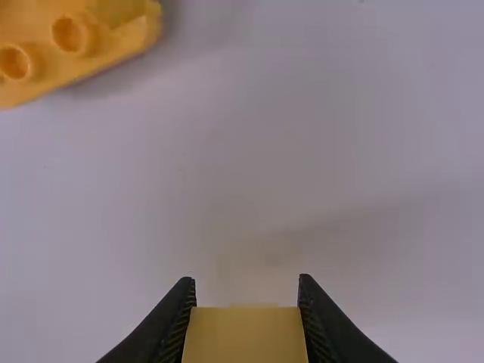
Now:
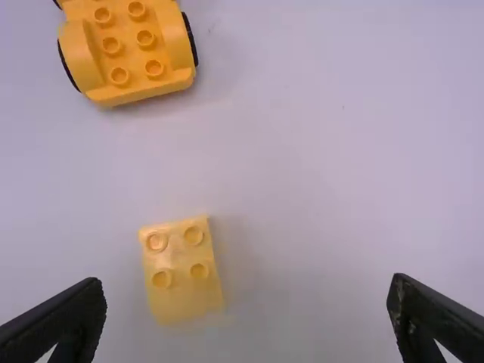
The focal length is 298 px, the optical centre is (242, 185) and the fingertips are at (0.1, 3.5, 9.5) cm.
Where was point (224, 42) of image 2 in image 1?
out of view
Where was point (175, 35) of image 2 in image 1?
out of view
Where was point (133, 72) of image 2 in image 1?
[38, 50]
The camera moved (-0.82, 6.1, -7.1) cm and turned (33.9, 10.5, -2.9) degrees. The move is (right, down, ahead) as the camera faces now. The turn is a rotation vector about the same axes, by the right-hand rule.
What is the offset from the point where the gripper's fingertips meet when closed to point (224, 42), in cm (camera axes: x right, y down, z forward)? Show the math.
Same point in image 1: out of view, so can't triangulate
Estimated depth ≈ 16.8 cm
Right of the camera = (x − centre x) × depth ÷ focal length = (224 − 242) × 16.8 ÷ 298 = -1.0 cm
Down from the camera = (y − centre y) × depth ÷ focal length = (42 − 185) × 16.8 ÷ 298 = -8.1 cm
From the fingertips = (right, down, depth) − fingertips = (-1.0, -8.1, 16.8) − (0.1, 3.5, 9.5) = (-1.1, -11.6, 7.3) cm
Would closing now pinch that exact spot? no
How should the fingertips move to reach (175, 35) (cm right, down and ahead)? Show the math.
Same point in image 1: out of view, so can't triangulate
Estimated depth ≈ 13.2 cm
Right of the camera = (x − centre x) × depth ÷ focal length = (175 − 242) × 13.2 ÷ 298 = -3.0 cm
Down from the camera = (y − centre y) × depth ÷ focal length = (35 − 185) × 13.2 ÷ 298 = -6.6 cm
From the fingertips = (right, down, depth) − fingertips = (-3.0, -6.6, 13.2) − (0.1, 3.5, 9.5) = (-3.1, -10.1, 3.7) cm
Would closing now pinch that exact spot? no
